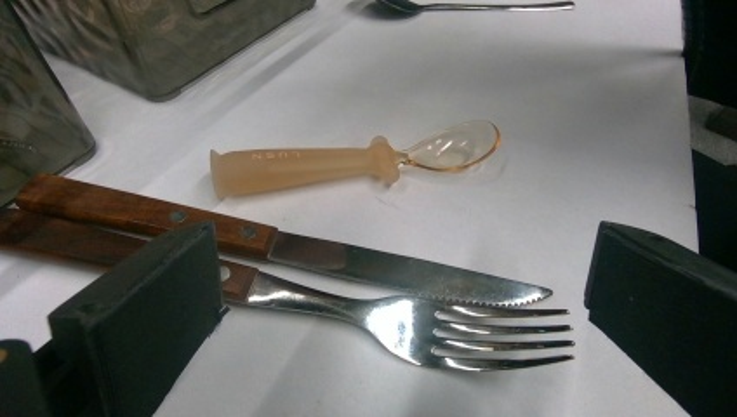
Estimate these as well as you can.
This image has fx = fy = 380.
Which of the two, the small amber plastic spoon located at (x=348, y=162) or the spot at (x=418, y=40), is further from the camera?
The spot at (x=418, y=40)
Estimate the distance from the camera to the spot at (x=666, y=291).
About 64 mm
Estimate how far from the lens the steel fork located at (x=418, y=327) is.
About 130 mm
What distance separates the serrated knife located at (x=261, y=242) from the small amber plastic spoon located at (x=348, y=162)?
About 53 mm
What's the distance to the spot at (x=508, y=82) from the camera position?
About 234 mm
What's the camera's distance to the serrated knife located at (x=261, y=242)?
About 137 mm
